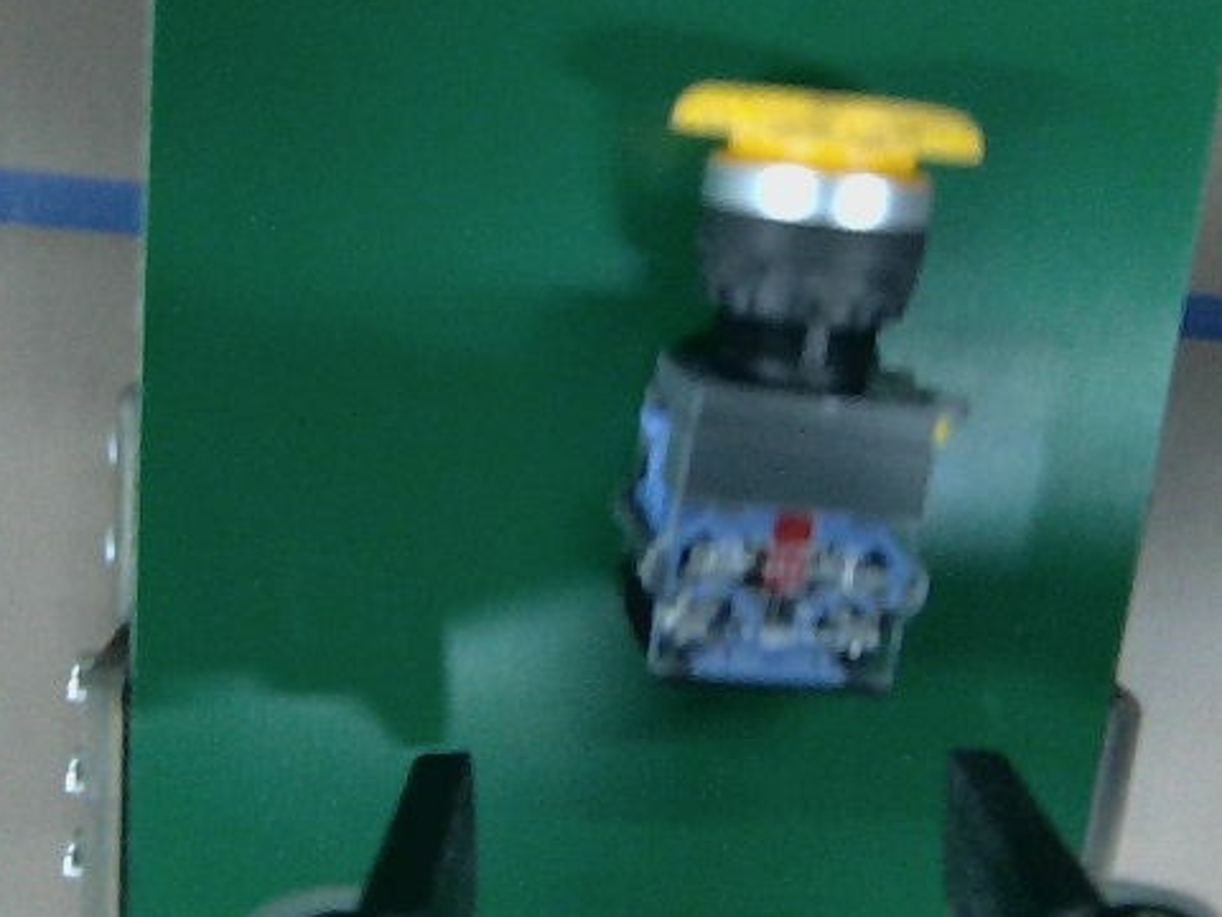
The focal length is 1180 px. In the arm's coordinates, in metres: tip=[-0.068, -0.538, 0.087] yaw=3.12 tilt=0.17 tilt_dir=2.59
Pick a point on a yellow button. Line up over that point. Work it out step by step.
Yellow button: pixel (800, 429)
Going straight down, the gripper lands at: (692, 735)
Offset right in the image ≈ 0.008 m
Offset up in the image ≈ 0.054 m
Image right, in the arm's axes = (cos(yaw), sin(yaw)) = (cos(3.12), sin(3.12)) = (-1.000, 0.022)
Image up, in the arm's axes = (-sin(yaw), cos(yaw)) = (-0.022, -1.000)
Move = offset right * image right + offset up * image up = 0.008 * (-1.000, 0.022) + 0.054 * (-0.022, -1.000) = (-0.009, -0.054) m
Goal = tip + move = (-0.068, -0.538) + (-0.009, -0.054) = (-0.077, -0.592) m
Distance to move = sqrt((-0.009)^2 + (-0.054)^2) = 0.055 m
Already lined up (within 0.02 m)? 0.055 >= 0.02, so no
